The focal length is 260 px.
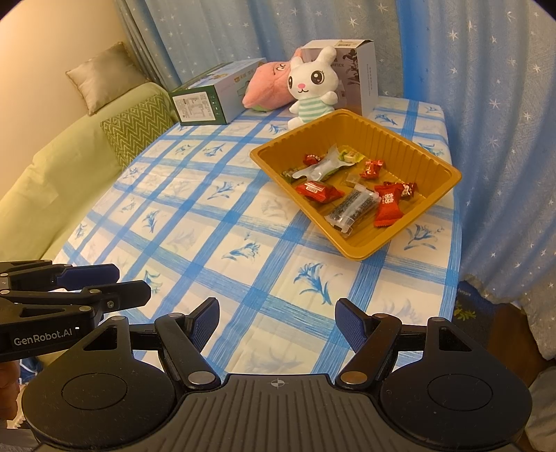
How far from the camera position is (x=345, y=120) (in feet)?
1.47

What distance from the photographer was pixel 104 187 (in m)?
1.28

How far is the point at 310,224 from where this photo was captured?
1.268ft

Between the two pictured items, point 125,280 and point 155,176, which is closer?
point 125,280

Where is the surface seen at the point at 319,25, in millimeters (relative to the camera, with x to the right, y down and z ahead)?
(136, -685, 611)

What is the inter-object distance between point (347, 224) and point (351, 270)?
63 mm

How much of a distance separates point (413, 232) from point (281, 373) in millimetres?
256

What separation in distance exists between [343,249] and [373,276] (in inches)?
2.94

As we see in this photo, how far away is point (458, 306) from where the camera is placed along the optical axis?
35.59 inches

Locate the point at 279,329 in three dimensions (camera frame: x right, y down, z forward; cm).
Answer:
(0.3, 10.5, 29.8)

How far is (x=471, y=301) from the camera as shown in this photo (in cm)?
88.6

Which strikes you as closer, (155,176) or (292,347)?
(292,347)

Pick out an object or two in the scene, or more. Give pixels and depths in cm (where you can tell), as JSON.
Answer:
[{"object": "wrapped snacks", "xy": [354, 207], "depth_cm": 35.3}, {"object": "amber plastic tray", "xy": [435, 189]}]

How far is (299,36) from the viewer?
26.20 inches

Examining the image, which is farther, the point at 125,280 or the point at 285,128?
the point at 285,128

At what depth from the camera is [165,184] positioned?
55.6 centimetres

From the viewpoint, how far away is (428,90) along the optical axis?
54.4 cm

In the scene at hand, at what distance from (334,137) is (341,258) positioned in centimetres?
25.6
